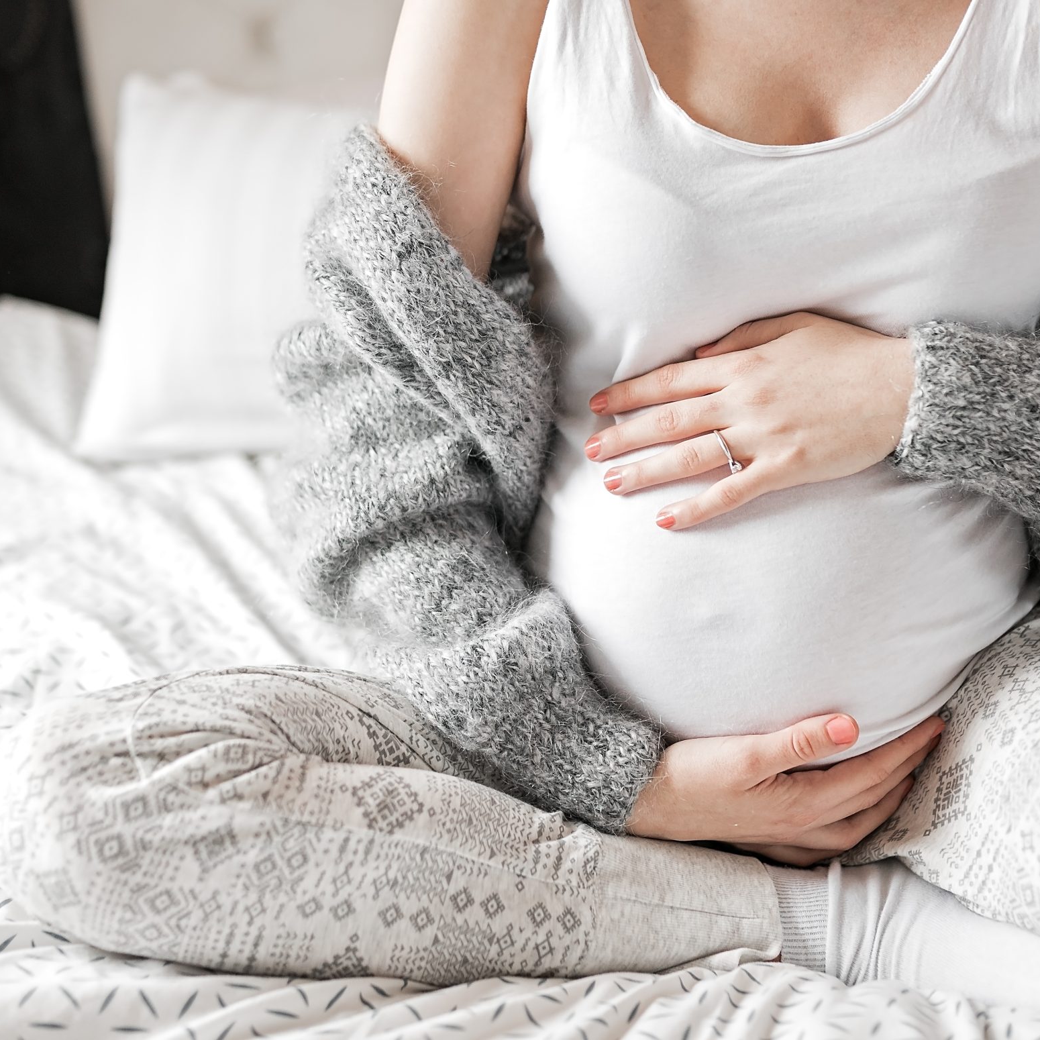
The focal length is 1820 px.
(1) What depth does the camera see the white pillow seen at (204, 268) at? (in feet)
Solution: 5.6 feet
